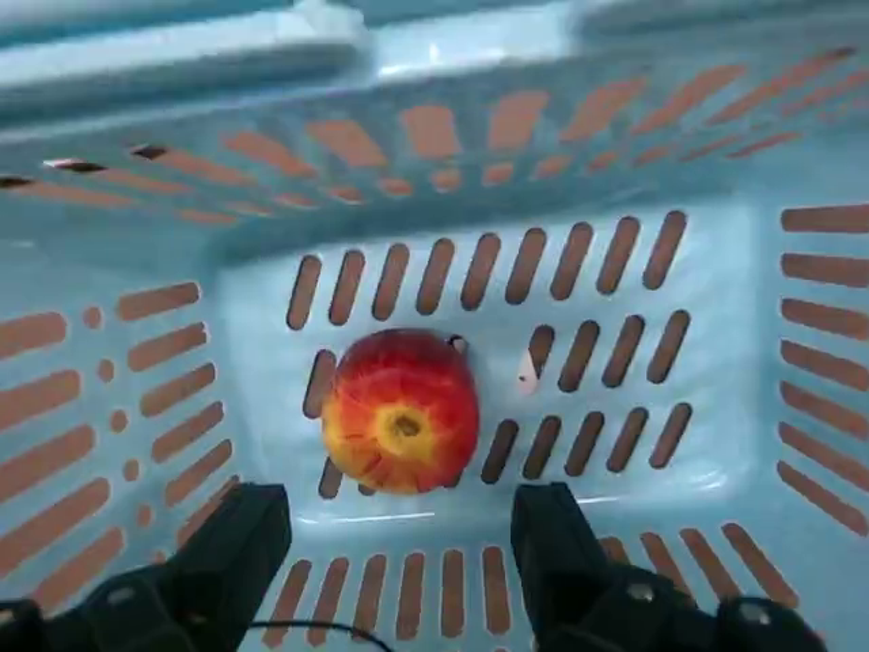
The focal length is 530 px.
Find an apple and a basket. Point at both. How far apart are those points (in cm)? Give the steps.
Apple: at (399, 404), depth ≈ 20.4 cm
Basket: at (607, 193), depth ≈ 24.2 cm
Difference across the image ≈ 13.1 cm
Depth difference = 24.2 - 20.4 = 3.8 cm
Total distance = √(difference across the image² + depth difference²) = √(13.1² + 3.8²) = 13.6 cm
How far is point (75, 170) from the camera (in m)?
0.115
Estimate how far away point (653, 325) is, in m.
0.253
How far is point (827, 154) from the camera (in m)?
0.184
